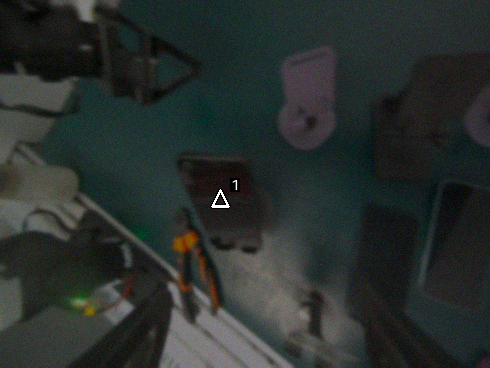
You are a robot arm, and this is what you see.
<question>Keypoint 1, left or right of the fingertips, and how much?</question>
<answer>Left: 4.0 centimeters</answer>
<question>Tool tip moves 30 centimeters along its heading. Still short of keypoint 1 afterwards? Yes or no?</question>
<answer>No</answer>
